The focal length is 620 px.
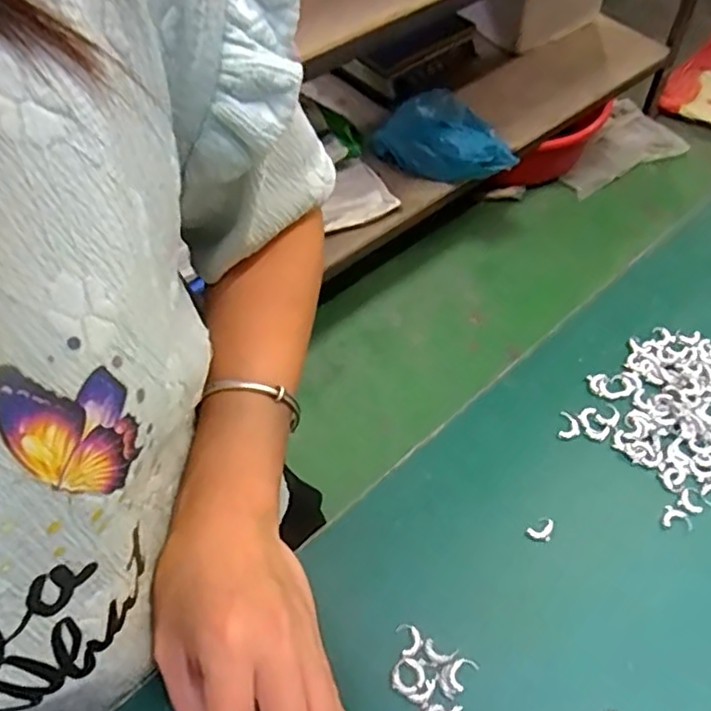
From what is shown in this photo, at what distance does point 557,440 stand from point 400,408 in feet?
2.685

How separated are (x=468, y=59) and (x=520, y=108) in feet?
0.661

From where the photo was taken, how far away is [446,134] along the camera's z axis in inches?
46.86

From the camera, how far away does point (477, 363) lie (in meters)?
1.218

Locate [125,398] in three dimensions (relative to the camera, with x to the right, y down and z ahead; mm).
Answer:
(-73, 14, 201)

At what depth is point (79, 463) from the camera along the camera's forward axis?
0.192 m

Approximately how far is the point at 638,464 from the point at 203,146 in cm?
27.8

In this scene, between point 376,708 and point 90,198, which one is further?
point 376,708

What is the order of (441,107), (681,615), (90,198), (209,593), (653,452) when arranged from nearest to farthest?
(90,198)
(209,593)
(681,615)
(653,452)
(441,107)

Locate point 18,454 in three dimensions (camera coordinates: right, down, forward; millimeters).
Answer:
(-95, 28, 179)

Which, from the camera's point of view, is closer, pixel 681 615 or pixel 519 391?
pixel 681 615

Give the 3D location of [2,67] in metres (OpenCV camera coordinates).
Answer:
(-0.094, -0.077, 0.174)

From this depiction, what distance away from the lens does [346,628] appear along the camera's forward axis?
29.4 centimetres

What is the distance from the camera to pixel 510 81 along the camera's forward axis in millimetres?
1406

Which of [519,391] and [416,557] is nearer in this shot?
[416,557]

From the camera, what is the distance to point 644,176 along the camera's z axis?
157.3 centimetres

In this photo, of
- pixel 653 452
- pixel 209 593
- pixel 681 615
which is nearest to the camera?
pixel 209 593

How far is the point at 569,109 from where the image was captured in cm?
132.7

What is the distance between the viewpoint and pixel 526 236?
144.8 cm

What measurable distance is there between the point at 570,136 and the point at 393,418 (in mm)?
772

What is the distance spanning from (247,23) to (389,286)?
1.138 m

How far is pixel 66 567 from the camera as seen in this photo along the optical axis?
206mm

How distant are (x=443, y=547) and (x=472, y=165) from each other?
98.3 centimetres
